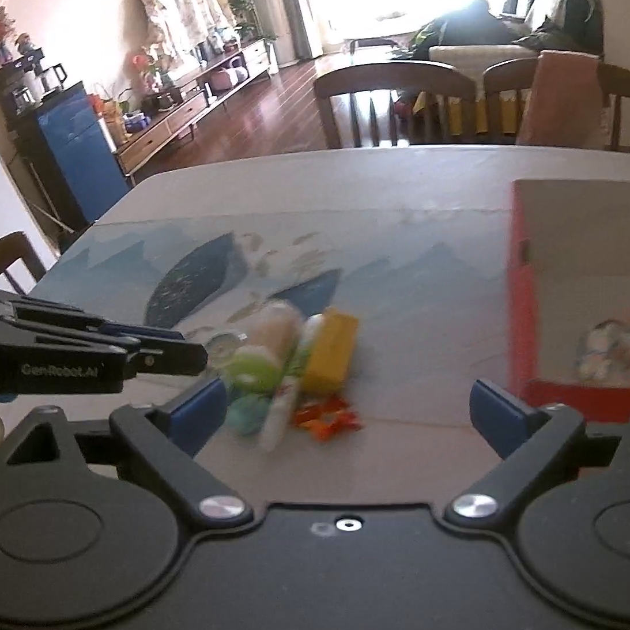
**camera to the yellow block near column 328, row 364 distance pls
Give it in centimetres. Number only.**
33.2

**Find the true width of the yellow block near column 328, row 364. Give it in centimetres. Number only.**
3.0

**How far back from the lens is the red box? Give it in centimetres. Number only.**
36.0

